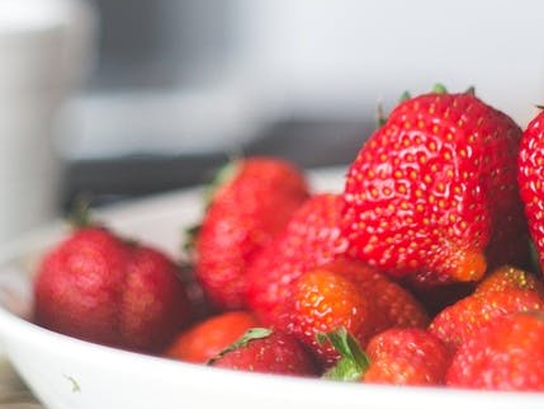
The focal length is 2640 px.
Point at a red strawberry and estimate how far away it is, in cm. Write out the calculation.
Location: (436, 191)
Edges: (405, 278), (473, 92)
Size in pixels = sqrt((473 - 405)^2 + (278 - 92)^2) = 198 px
Real size ≈ 4.0 cm
Distance from the camera = focal length * real size / size in pixels = 2640 * 4.0 / 198 = 53.3 cm
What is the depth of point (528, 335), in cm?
49.3
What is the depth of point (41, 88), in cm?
62.4
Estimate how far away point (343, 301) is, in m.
0.52
